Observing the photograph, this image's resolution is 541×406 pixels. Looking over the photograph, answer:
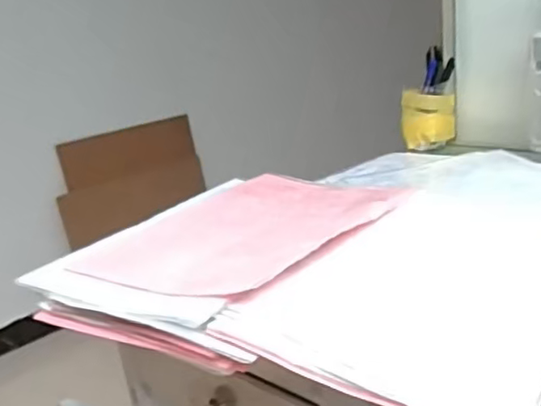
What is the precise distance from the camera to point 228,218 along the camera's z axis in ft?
2.15

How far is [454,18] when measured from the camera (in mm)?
912

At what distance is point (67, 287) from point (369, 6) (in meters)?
2.49

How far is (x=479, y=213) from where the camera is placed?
1.967 feet

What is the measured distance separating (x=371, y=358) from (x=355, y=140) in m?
2.56

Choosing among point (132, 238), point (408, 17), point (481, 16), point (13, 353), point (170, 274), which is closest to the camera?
point (170, 274)

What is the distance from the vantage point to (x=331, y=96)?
2.94 metres

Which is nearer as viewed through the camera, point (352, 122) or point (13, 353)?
point (13, 353)

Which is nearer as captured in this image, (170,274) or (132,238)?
(170,274)

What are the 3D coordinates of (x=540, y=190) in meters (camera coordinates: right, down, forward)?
(0.305, -0.015, 0.687)

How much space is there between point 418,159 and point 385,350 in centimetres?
50.5

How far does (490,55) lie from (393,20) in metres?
1.94

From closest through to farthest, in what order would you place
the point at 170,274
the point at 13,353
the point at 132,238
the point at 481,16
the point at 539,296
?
1. the point at 539,296
2. the point at 170,274
3. the point at 132,238
4. the point at 481,16
5. the point at 13,353

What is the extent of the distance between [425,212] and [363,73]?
236.5 cm

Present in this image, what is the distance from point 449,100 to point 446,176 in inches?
7.89

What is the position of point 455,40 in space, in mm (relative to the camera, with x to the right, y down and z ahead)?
(281, -245, 947)

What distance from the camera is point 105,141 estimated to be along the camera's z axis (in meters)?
2.19

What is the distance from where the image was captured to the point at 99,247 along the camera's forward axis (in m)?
0.61

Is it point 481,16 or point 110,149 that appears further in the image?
point 110,149

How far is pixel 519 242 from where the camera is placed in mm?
527

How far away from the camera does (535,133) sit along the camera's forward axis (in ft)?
2.78

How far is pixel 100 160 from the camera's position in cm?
220.8

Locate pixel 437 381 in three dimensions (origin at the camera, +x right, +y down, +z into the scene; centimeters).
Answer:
(10.1, 10.7, 36.4)
